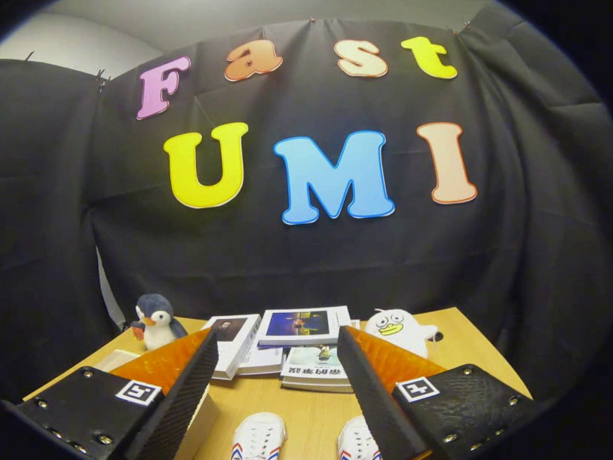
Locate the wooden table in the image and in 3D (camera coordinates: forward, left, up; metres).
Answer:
(309, 414), at (0.373, -0.021, -0.432)

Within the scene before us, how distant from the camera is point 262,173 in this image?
2.632ft

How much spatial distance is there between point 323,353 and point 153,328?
0.454 meters

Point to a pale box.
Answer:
(199, 424)

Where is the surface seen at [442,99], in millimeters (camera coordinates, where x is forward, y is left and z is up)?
(683, -515, 539)

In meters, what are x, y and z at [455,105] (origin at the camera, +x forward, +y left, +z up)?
(0.677, -0.568, 0.522)

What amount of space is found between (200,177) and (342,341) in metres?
0.858

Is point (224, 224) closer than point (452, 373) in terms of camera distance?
No

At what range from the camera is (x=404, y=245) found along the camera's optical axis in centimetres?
77.7

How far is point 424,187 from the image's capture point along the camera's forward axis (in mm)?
744

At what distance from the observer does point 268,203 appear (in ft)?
2.667

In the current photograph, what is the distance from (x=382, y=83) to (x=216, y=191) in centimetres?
75.6

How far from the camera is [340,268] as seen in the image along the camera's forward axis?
81.3 cm

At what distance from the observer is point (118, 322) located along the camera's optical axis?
0.990 m

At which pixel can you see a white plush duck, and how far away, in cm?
(396, 329), 45.6 cm

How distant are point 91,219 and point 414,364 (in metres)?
1.367

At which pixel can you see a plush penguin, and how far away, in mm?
(155,320), 514 mm

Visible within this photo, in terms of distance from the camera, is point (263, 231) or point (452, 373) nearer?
point (452, 373)

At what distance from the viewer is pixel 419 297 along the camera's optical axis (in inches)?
31.11

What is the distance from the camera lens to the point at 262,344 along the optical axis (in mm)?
555
